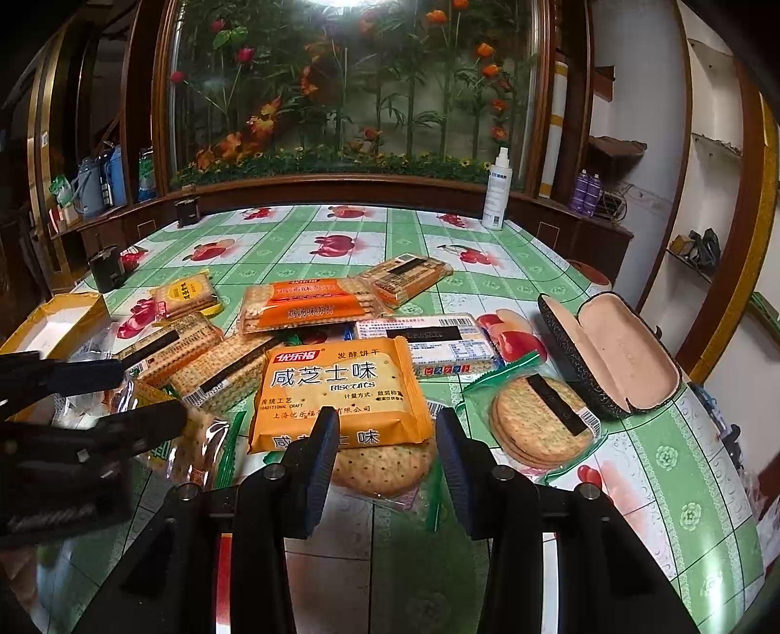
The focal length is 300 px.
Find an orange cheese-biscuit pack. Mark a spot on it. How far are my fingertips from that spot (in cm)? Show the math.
Where the fingertips would meet: pixel (387, 418), depth ≈ 12.9 cm
Orange cheese-biscuit pack: pixel (336, 390), depth ≈ 15.7 cm
Forward = object depth - fingertip depth = 15.7 - 12.9 = 2.8 cm
Right of the fingertips ≈ -2.8 cm
Down from the fingertips ≈ -0.8 cm
Straight-line distance = sqrt(forward^2 + right^2 + down^2) = sqrt(2.8^2 + (-2.8)^2 + (-0.8)^2) = 4.0 cm
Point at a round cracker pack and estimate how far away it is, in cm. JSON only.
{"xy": [384, 467], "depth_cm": 14.4}
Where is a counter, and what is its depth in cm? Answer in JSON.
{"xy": [488, 243], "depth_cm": 48.1}
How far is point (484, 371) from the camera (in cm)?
22.8
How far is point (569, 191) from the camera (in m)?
1.135
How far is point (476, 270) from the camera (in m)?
0.380
